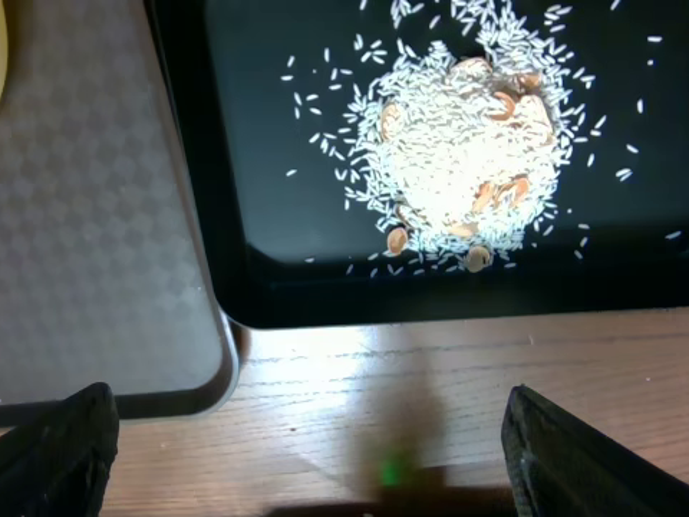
Q: How far does the camera sit from the surface at (217, 76)? I need it in cm.
A: Depth: 24.3 cm.
Q: the surface at (513, 108) or the surface at (669, 457) nearer to camera
A: The surface at (513, 108) is closer to the camera.
Q: Any idea how far the surface at (513, 108) is from the surface at (217, 76)? I need it in cm.
A: About 15.1 cm, straight-line.
Q: Checking: how far is the surface at (669, 457) from the surface at (286, 299)? I need it in cm.
A: 26.6 cm or so.
Q: What's the camera's distance to the surface at (270, 135)? I need it in cm.
A: Roughly 25.2 cm from the viewpoint.
Q: does the surface at (226, 134) exceed 50 cm in distance from the camera
Answer yes or no.
A: no
